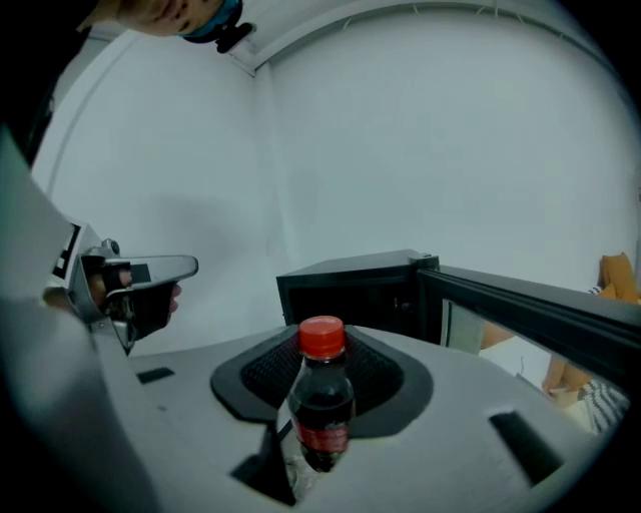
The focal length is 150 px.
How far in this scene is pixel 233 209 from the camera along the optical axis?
618mm

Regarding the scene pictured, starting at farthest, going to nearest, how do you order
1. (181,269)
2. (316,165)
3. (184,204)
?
(316,165), (184,204), (181,269)

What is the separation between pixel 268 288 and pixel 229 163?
649 millimetres

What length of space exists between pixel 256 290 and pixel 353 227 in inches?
20.14

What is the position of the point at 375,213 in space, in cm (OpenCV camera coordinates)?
(20.8, -15.7, 55.3)

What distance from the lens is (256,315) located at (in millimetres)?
639

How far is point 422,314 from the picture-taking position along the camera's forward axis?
0.232 metres

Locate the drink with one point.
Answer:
(323,403)

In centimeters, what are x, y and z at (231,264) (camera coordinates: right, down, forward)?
(-37.4, 4.0, 58.2)

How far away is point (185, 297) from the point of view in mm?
408

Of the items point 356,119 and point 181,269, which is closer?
point 181,269

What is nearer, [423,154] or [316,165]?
[423,154]

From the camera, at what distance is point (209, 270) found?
50.1 centimetres

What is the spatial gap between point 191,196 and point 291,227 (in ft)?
1.475

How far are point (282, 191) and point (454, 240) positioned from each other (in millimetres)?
770

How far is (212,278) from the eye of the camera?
0.506 metres

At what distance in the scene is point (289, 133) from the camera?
0.682m

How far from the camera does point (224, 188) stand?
1.917 feet
